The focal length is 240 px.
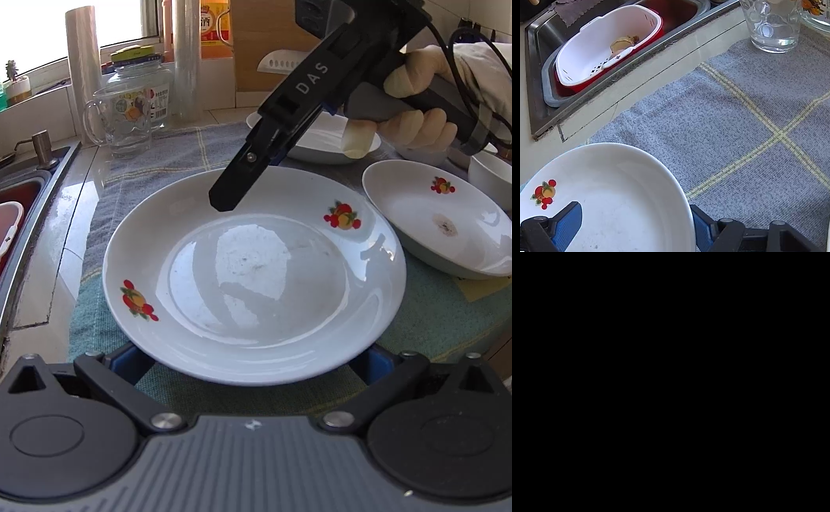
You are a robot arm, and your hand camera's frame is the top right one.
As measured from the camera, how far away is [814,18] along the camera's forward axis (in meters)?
0.24

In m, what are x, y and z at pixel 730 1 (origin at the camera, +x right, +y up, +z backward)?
(0.093, 0.196, -0.332)

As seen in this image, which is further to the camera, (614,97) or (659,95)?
(614,97)

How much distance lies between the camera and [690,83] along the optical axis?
0.830 feet

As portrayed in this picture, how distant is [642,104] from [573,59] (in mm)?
285

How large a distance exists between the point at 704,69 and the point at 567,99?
8.06 inches

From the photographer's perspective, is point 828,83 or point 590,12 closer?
point 828,83

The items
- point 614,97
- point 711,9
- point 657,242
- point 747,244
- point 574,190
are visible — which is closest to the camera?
point 747,244

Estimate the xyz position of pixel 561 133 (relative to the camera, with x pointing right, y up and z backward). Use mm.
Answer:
(-146, -8, -282)

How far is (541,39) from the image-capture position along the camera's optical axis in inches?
25.38

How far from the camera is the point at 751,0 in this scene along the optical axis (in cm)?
20.9

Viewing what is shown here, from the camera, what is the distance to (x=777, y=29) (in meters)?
0.23

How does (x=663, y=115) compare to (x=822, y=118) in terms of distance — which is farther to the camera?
(x=663, y=115)

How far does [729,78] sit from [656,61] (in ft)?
0.35

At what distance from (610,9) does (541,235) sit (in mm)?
843

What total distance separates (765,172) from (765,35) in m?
0.15

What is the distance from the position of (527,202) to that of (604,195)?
0.07 m

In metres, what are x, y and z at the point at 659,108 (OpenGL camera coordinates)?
(-0.016, 0.018, -0.242)

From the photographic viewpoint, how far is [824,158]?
0.17 meters

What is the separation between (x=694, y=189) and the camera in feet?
0.61

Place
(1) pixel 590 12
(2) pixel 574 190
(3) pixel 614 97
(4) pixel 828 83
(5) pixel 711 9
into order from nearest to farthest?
(2) pixel 574 190, (4) pixel 828 83, (3) pixel 614 97, (5) pixel 711 9, (1) pixel 590 12

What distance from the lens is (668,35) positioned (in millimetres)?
318

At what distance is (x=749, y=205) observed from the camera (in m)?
0.16
